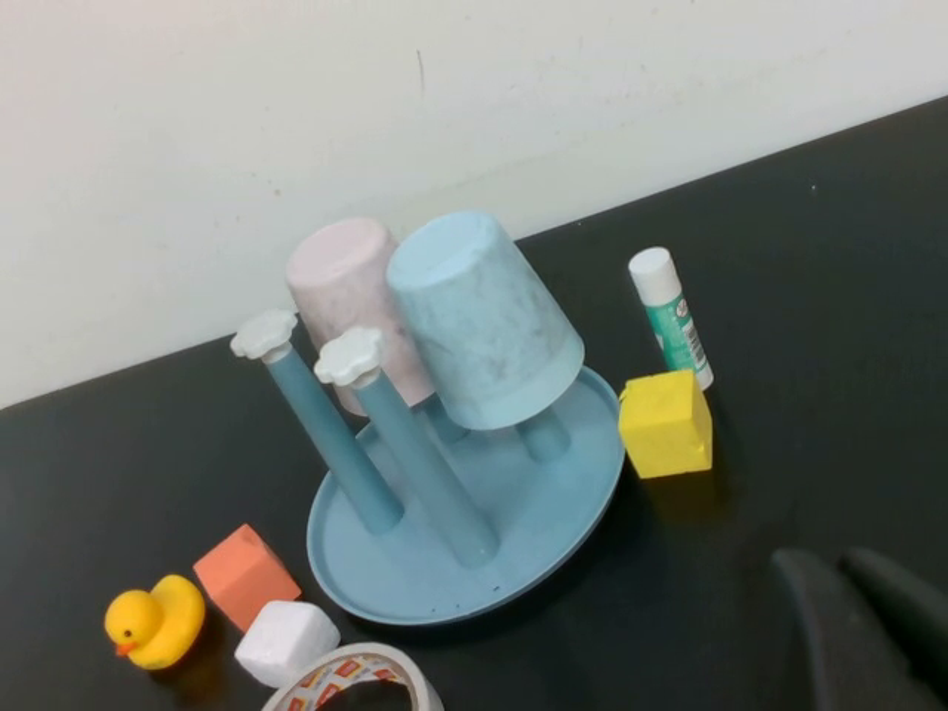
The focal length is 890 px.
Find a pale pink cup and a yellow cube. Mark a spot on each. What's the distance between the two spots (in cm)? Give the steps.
Pale pink cup: at (341, 292), depth ≈ 36.5 cm
Yellow cube: at (662, 415), depth ≈ 35.9 cm
Gap across the image ≈ 13.9 cm
Depth gap = 36.5 − 35.9 = 0.6 cm
Total distance = √(gap across the image² + depth gap²) = √(13.9² + 0.6²) = 13.9 cm
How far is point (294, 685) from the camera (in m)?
0.351
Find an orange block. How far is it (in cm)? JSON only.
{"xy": [242, 576], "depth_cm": 39.5}
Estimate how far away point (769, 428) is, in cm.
36.7
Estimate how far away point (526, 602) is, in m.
0.354
